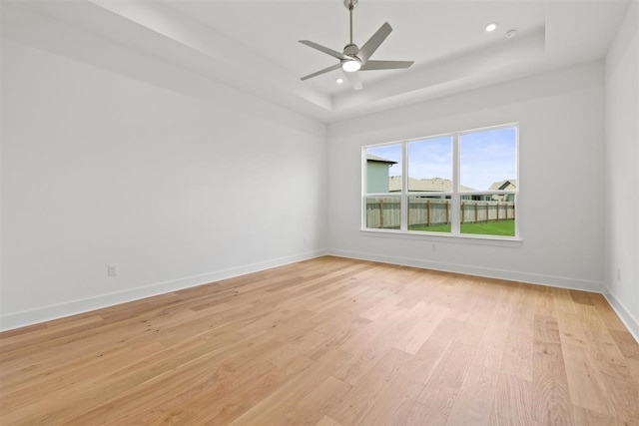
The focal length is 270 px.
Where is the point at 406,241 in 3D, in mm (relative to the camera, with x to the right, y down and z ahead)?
(1584, 525, 4938)

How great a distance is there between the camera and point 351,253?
5.63 m

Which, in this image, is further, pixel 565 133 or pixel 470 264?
pixel 470 264

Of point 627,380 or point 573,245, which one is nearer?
point 627,380

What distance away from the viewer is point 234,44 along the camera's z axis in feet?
11.4

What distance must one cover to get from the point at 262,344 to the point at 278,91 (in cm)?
363

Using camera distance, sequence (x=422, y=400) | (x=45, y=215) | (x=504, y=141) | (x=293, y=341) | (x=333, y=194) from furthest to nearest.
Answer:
(x=333, y=194) > (x=504, y=141) > (x=45, y=215) > (x=293, y=341) > (x=422, y=400)

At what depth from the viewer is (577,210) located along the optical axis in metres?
3.48

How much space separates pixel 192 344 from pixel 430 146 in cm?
457

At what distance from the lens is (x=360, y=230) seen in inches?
217

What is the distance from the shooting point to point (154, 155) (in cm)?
330

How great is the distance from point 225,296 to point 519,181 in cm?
427

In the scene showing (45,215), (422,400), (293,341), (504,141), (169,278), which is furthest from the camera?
(504,141)

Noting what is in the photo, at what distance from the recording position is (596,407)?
145cm

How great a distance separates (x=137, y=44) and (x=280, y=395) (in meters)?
3.72

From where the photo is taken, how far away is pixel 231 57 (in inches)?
136

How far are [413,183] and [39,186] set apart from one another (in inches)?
197

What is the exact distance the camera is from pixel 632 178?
2381mm

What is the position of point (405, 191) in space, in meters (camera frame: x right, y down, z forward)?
(1.60, -0.41, 5.04)

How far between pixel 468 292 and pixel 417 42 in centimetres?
322

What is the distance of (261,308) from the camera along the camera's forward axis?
288 centimetres

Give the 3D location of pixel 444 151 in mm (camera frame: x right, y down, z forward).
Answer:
(2147, -1060, 4664)

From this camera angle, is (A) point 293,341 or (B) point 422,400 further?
(A) point 293,341
